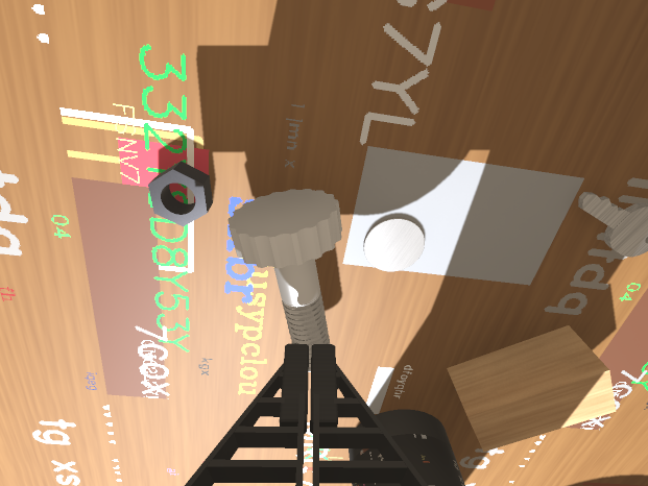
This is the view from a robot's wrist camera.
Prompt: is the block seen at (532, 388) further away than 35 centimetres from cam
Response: no

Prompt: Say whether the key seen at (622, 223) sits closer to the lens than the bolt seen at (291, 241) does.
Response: no

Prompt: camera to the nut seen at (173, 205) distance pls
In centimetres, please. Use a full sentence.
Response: The camera sees the nut seen at (173, 205) at a depth of 14.2 centimetres.

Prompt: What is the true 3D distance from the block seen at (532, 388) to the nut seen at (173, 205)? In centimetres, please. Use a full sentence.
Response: In the real scene, the block seen at (532, 388) and the nut seen at (173, 205) are separated by 17.2 centimetres, point to point.

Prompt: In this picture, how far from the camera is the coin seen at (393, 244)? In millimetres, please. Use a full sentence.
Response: From the viewpoint of this photo, the coin seen at (393, 244) is 158 millimetres away.

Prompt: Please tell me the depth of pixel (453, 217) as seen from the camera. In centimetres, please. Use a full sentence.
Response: Relative to the camera, pixel (453, 217) sits at a depth of 15.5 centimetres.

